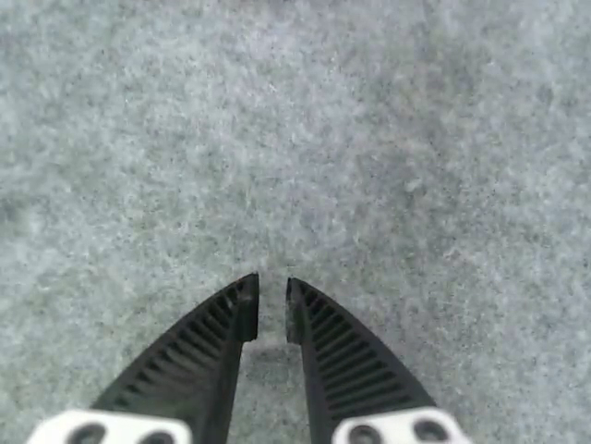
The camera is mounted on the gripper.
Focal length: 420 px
What is the depth value of the point at column 539, row 32, in cm? about 16.0 cm
Is the point at column 164, row 312 at less than 30 cm from the camera? True or false? true
What's the camera's distance to the point at column 355, row 211, in cm? about 14.4 cm
Quick one: the point at column 5, row 36 nearer the lens than the point at column 331, row 366? True or false? false
